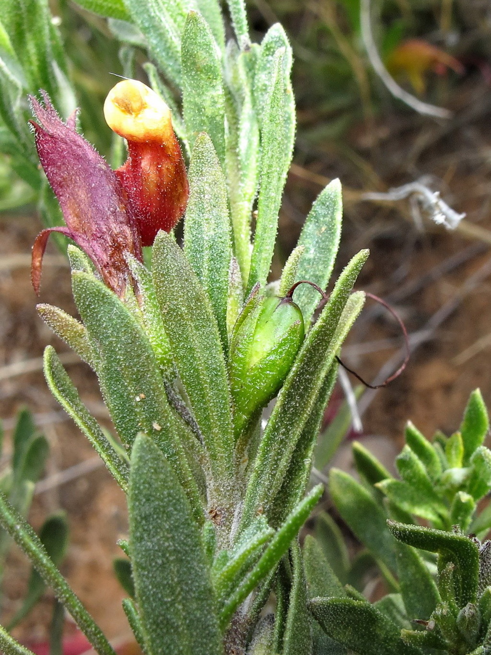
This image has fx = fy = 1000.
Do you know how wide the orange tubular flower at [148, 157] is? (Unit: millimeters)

About 8 mm across.

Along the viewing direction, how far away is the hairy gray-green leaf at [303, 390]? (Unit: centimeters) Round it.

Somewhere near 11 cm.

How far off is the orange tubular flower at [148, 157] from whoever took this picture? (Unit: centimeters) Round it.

It's 12 cm away.

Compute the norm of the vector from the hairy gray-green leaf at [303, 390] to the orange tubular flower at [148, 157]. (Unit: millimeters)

My estimate is 33 mm.

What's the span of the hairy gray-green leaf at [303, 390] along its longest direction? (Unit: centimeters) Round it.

3 cm or so.

